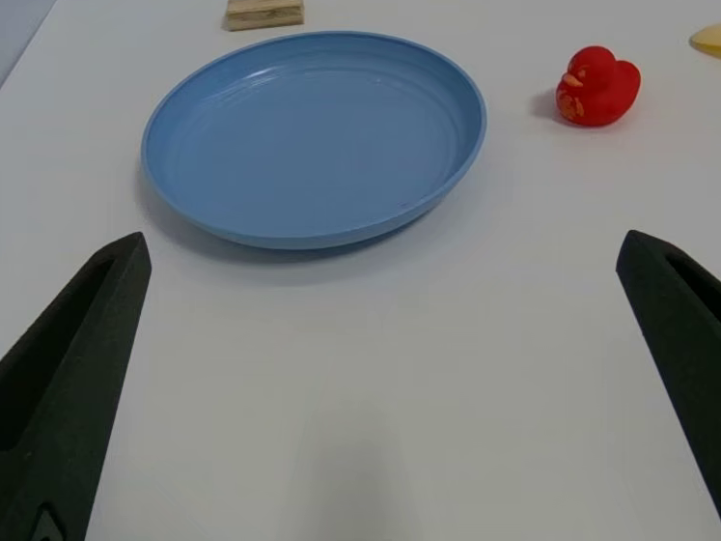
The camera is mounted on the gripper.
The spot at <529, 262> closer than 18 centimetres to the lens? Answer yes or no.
no
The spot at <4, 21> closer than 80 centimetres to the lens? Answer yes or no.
yes
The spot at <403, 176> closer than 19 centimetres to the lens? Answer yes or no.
no
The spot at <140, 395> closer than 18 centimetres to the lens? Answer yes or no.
no
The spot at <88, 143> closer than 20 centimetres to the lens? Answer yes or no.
no
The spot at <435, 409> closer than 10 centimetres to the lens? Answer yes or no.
no
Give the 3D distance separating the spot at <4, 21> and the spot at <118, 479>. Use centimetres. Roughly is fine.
Looks like 42 centimetres.
